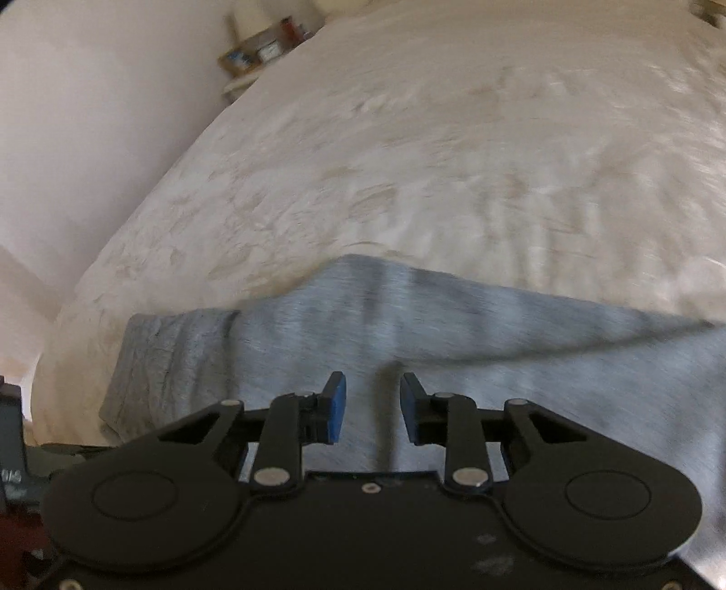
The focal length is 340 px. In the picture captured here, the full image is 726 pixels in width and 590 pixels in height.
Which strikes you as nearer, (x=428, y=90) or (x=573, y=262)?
(x=573, y=262)

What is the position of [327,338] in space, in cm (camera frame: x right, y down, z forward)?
(-3.4, 2.5, 26.6)

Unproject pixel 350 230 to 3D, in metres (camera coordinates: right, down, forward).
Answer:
(-0.020, -0.076, 0.332)

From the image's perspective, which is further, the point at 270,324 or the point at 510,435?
the point at 270,324

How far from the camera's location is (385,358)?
0.24m

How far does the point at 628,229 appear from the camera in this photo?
0.760ft

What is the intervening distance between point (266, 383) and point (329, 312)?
3.09 inches

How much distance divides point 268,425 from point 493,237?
0.26 meters

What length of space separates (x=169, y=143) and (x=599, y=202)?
1.47m

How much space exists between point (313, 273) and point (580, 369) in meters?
0.24

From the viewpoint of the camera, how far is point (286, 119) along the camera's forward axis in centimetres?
58.5

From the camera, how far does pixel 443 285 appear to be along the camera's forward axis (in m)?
0.26

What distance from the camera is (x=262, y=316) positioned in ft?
0.97

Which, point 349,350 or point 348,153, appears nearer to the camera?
point 349,350

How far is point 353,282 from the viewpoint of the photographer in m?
0.29

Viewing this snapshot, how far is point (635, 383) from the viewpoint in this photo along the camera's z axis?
16.6cm

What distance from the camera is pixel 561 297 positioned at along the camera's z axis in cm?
22.1
